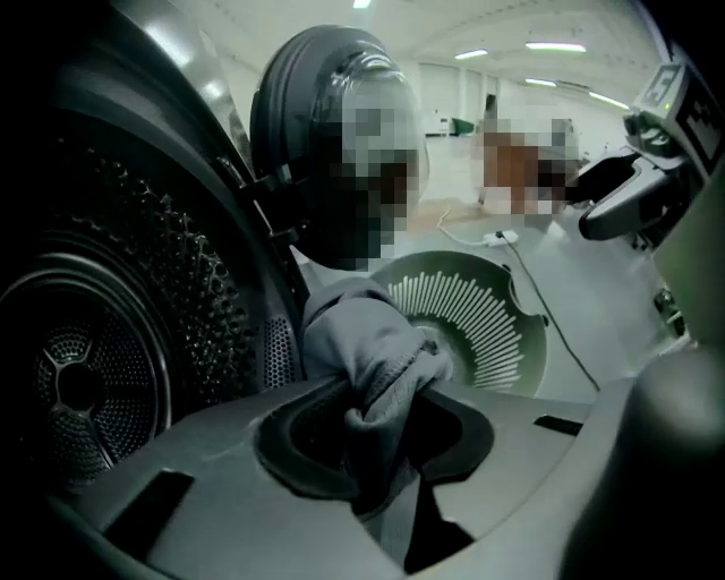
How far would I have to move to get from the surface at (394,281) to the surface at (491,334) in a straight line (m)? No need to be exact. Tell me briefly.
About 0.27 m, straight-line.
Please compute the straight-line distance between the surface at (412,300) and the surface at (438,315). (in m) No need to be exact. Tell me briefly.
0.12 m
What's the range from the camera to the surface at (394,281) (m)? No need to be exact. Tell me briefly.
0.37 m, roughly.
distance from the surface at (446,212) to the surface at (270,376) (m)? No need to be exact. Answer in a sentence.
My estimate is 1.33 m.
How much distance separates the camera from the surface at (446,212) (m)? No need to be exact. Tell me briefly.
Somewhere near 1.11 m.
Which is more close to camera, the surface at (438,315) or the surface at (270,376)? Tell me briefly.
Should be the surface at (270,376).
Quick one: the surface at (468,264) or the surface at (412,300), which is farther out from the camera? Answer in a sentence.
The surface at (412,300) is more distant.
